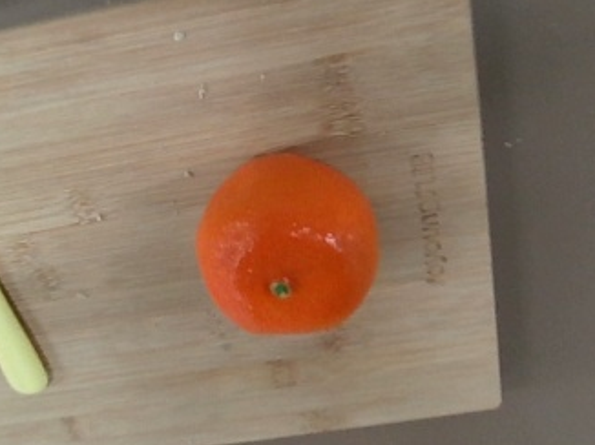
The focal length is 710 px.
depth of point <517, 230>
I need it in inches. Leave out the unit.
13.3

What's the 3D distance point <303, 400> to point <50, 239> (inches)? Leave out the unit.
6.0

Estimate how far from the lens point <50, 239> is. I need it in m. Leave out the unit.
0.327

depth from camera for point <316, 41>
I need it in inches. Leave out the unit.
11.1

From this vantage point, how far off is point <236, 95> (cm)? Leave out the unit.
29.2

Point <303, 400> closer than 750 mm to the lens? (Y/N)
Y

